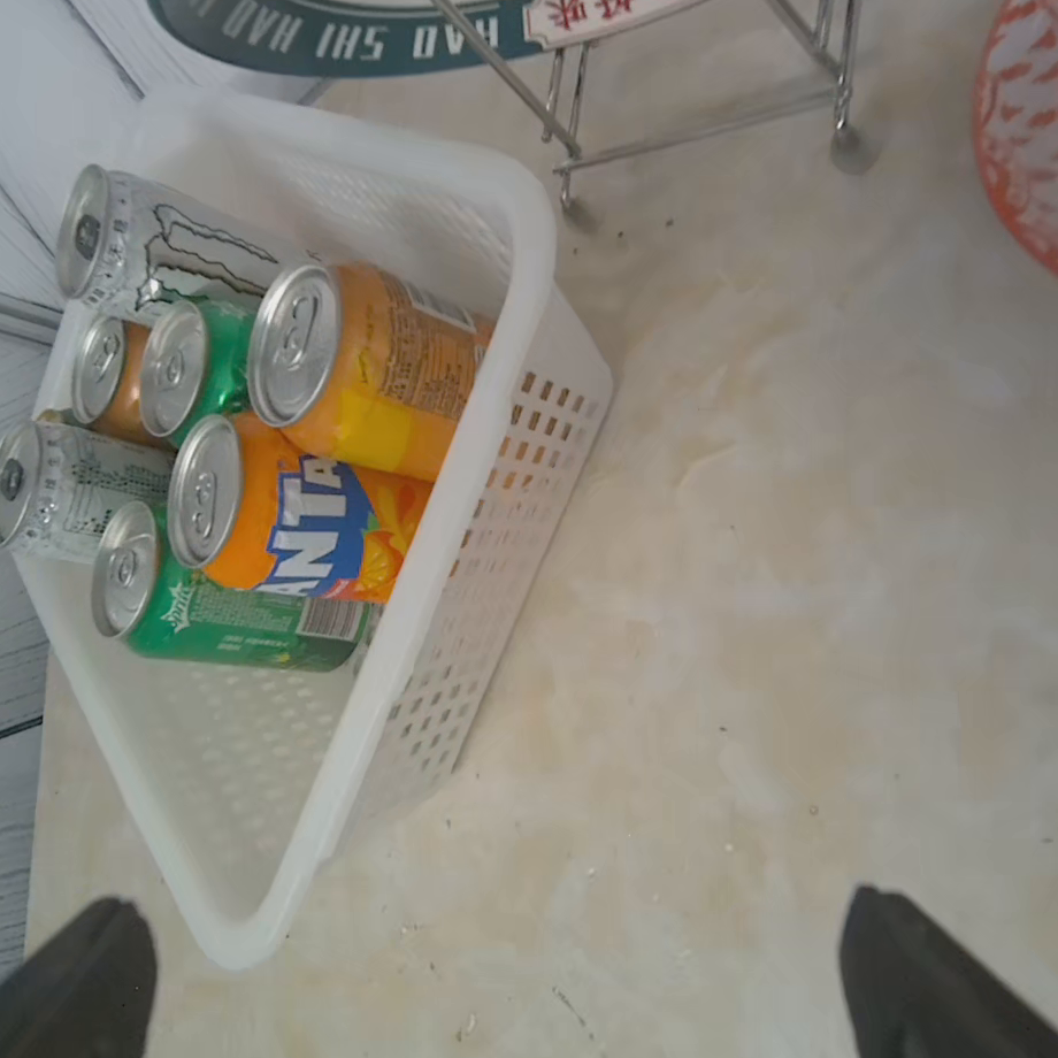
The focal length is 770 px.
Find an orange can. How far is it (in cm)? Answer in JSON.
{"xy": [366, 354], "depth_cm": 26.9}
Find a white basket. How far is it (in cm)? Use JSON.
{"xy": [258, 761], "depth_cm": 35.1}
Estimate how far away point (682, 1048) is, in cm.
25.2
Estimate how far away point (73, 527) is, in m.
0.329
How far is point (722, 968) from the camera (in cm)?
24.8
